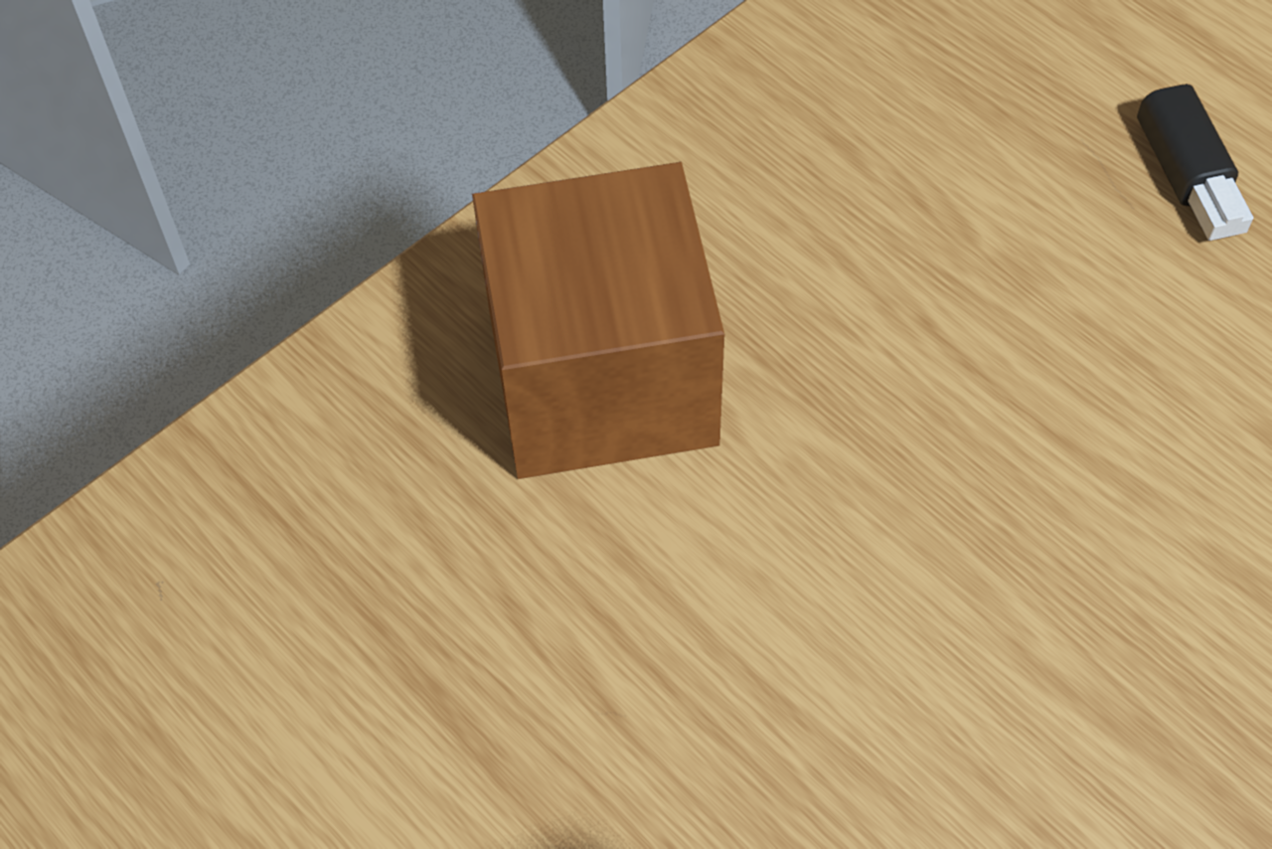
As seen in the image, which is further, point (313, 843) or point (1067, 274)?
point (1067, 274)

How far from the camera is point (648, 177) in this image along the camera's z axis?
1.533 ft

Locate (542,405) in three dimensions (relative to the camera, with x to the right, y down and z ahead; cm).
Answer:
(-2.3, -0.5, 45.5)

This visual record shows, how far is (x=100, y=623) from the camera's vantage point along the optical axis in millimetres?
465

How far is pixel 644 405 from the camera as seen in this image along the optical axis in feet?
1.521

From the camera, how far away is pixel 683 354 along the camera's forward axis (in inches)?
17.60

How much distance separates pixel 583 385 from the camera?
17.74 inches

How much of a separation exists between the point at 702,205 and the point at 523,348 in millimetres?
111

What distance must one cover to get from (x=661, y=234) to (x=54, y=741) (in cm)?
19.5

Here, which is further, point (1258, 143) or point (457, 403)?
point (1258, 143)

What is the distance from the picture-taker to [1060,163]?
1.761 feet

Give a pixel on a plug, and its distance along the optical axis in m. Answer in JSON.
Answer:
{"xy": [1194, 159], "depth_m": 0.518}

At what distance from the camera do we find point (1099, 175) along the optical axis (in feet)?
1.753

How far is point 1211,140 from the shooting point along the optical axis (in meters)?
0.521

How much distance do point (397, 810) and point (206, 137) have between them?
4.531ft

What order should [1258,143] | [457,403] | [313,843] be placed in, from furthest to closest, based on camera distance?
1. [1258,143]
2. [457,403]
3. [313,843]

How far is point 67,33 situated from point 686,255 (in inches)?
42.23

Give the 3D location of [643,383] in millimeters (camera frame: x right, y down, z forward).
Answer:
(2, -10, 455)
